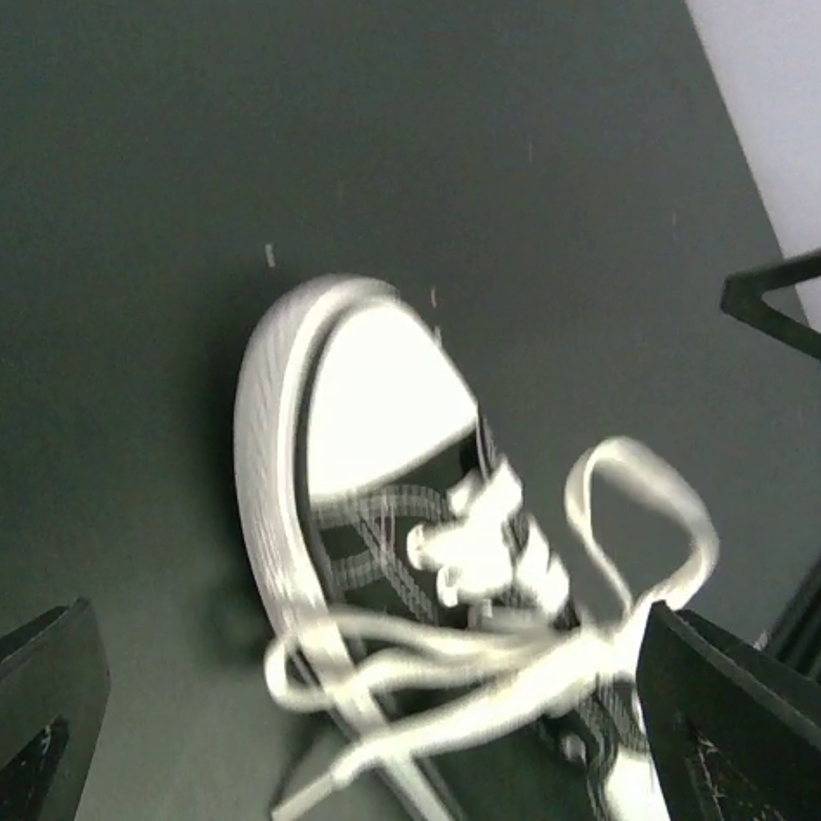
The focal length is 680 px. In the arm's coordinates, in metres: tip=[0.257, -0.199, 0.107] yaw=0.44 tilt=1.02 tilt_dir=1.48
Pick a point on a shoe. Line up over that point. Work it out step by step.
Shoe: pixel (366, 407)
Where the gripper would land: (112, 657)
Gap right in the picture ≈ 0.047 m
Gap up in the picture ≈ 0.066 m
Picture right, in the arm's axes = (cos(yaw), sin(yaw)) = (cos(0.44), sin(0.44)) = (0.905, 0.426)
Picture up, in the arm's axes = (-sin(yaw), cos(yaw)) = (-0.426, 0.905)
Move = gap right × picture right + gap up × picture up = 0.047 × (0.905, 0.426) + 0.066 × (-0.426, 0.905) = (0.014, 0.080) m
Target = tip + move = (0.257, -0.199) + (0.014, 0.080) = (0.271, -0.119) m
Distance to move = √(0.014² + 0.080²) = 0.081 m
Lined up already (within 0.02 m)? 0.081 ≥ 0.02, so no
